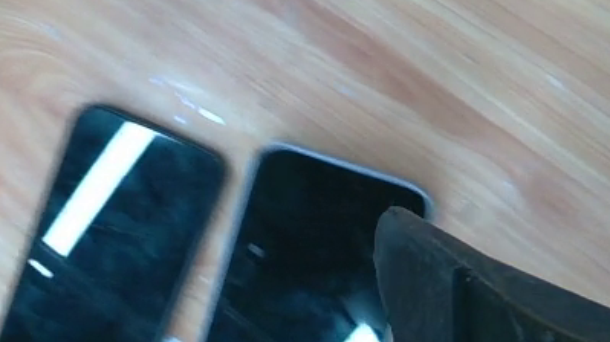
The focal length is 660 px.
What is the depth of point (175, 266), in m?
0.270
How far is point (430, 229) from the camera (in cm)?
11.9
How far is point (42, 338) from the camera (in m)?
0.288
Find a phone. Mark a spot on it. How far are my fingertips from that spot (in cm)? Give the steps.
Where the fingertips would meet: pixel (181, 215), depth ≈ 14.9 cm
Phone: pixel (139, 177), depth ≈ 27.0 cm
Ahead = object depth - fingertip depth = 27.0 - 14.9 = 12.1 cm
Right of the fingertips ≈ -2.2 cm
Down from the fingertips ≈ 0.0 cm
Straight-line distance = √(ahead² + right² + down²) = √(12.1² + (-2.2)² + 0.0²) = 12.3 cm
